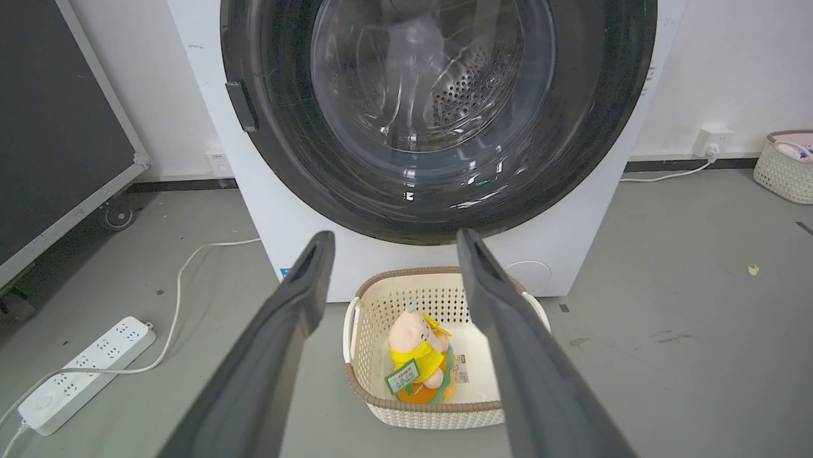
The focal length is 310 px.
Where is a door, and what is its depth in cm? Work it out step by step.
Location: (596, 127)
Edges: (239, 122), (626, 122)
Size in pixels = 626 − 239 = 387 px
True size ≈ 47.4 cm
Depth = focal length × true size / size in pixels = 310 × 47.4 / 387 = 38.0 cm
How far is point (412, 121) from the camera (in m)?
0.47
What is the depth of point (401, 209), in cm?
47.1
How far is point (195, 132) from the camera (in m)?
1.03
